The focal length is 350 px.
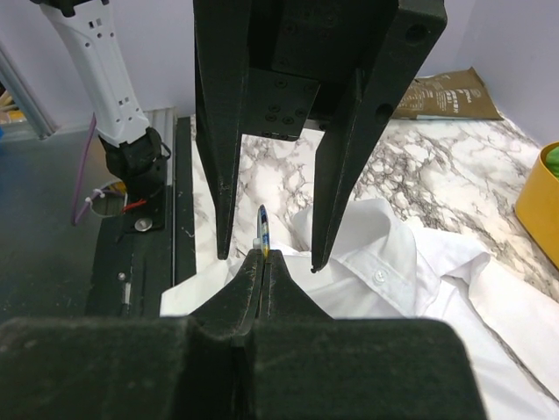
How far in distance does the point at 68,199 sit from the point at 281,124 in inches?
24.02

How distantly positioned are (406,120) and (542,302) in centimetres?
45.8

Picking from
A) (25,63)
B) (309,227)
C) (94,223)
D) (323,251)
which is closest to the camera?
(323,251)

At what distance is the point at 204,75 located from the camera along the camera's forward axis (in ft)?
0.45

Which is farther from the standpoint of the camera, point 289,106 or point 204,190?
point 204,190

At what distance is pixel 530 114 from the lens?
718 mm

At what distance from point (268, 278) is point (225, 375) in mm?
55

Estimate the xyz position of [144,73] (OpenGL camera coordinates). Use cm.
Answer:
(-30.8, 31.0, -78.2)

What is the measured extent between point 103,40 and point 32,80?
451 millimetres

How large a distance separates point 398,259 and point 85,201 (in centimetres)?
57.2

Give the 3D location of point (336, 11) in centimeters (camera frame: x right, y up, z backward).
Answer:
(2.3, 7.9, -13.7)

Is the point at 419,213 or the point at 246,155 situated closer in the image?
the point at 419,213

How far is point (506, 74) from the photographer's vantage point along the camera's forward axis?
0.76 m

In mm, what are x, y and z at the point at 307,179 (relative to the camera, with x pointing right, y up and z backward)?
(54, 58, -660)

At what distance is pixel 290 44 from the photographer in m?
0.15

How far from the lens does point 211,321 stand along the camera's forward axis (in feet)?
0.25

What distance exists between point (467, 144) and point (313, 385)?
795mm

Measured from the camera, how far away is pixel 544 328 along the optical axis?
0.44 metres

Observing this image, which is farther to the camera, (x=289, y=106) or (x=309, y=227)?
(x=309, y=227)

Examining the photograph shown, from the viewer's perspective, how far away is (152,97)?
2.716 ft

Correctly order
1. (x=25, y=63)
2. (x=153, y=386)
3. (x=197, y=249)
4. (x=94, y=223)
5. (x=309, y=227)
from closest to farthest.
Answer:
(x=153, y=386) → (x=309, y=227) → (x=197, y=249) → (x=94, y=223) → (x=25, y=63)

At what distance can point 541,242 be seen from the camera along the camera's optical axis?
0.52m

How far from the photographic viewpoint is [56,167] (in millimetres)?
720
